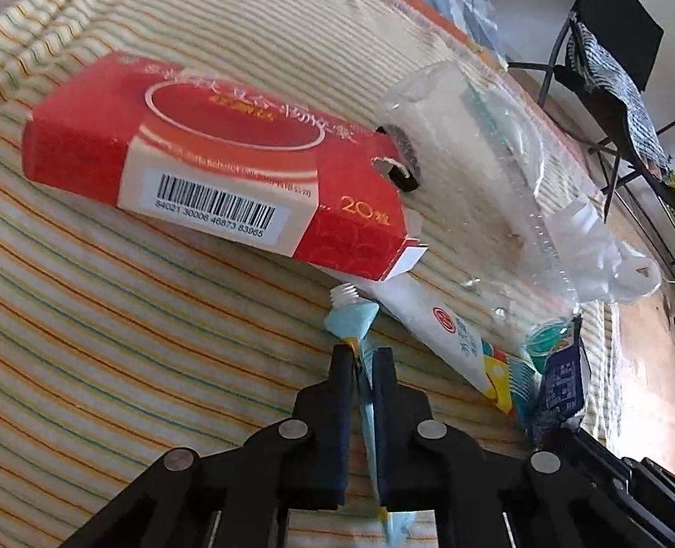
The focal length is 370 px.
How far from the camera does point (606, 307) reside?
304 millimetres

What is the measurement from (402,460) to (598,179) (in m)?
1.87

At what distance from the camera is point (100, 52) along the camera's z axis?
13.1 centimetres

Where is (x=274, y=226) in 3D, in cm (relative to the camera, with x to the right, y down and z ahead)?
(-1.9, -1.4, 11.0)

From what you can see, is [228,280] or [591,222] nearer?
[228,280]

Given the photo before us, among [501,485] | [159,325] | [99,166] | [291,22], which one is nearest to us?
[501,485]

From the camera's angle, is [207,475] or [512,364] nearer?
[207,475]

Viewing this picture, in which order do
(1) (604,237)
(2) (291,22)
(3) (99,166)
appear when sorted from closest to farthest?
(3) (99,166) < (1) (604,237) < (2) (291,22)

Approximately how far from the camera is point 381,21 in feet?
0.83

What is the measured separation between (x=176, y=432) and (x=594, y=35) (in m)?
1.49

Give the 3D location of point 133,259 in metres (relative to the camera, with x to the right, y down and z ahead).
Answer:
(-0.074, -0.005, 0.120)

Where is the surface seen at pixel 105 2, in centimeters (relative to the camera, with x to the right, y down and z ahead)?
(-14.0, -15.6, 13.8)

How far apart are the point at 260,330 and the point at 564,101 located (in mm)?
1967

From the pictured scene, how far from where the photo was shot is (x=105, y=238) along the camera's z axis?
11.6 centimetres

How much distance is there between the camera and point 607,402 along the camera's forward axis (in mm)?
265

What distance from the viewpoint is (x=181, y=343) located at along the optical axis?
120 millimetres

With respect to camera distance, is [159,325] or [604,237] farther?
[604,237]

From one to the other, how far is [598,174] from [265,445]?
1.93 metres

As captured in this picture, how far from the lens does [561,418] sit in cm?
15.3

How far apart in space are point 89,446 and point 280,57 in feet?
0.69

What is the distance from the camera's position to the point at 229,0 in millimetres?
181

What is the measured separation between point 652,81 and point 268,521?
2085 mm

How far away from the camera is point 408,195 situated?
0.20 metres
